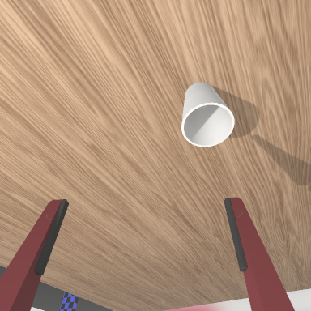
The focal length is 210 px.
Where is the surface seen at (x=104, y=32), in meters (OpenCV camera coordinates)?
(-0.067, -0.162, 0.288)

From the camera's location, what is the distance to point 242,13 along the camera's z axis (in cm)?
26.5

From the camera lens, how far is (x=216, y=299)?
105.0cm

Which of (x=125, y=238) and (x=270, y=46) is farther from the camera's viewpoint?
(x=125, y=238)

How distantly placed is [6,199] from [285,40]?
647 mm

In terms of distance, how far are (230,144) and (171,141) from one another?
11.4cm

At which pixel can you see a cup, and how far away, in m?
(205,118), 0.334 m

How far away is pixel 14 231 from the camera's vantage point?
0.64 metres

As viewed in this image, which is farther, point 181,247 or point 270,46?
point 181,247

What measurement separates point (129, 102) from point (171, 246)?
1.682 ft

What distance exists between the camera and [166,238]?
2.137 ft

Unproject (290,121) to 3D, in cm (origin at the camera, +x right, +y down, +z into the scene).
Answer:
(24.0, -6.0, 36.5)

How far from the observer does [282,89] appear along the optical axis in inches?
12.88

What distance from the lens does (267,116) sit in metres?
0.36

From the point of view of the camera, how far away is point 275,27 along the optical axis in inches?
10.74

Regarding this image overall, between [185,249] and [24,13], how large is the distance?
689 mm

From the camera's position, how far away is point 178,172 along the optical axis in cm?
46.0

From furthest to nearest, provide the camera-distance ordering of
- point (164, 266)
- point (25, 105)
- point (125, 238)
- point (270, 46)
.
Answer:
point (164, 266), point (125, 238), point (25, 105), point (270, 46)
